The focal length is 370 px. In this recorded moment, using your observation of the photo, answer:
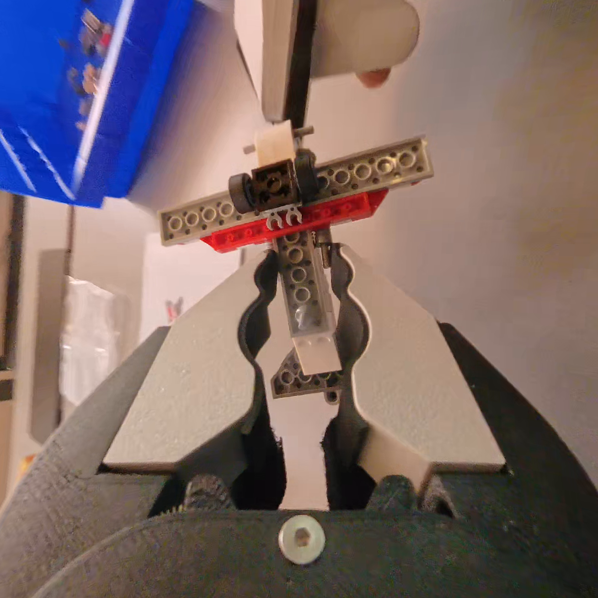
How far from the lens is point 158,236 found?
0.328m

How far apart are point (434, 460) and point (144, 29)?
0.347 metres

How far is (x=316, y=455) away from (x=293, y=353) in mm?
101

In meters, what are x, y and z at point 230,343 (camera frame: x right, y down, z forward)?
(-0.016, 0.010, 0.089)

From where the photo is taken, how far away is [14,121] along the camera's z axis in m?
0.419

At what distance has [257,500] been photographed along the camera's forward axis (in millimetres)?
225

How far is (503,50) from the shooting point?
15.9 cm

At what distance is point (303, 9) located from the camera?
0.147m

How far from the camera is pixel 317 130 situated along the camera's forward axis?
0.728ft

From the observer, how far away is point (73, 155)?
408 mm

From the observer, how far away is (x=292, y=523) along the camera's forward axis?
0.175 ft

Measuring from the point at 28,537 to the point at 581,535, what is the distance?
8.1 centimetres

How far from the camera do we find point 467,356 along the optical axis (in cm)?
8.5

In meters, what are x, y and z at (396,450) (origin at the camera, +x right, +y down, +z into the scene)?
(0.017, 0.027, 0.066)

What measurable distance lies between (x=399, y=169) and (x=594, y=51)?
9.0 centimetres

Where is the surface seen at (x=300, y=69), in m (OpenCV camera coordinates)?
(0.001, -0.098, 0.155)
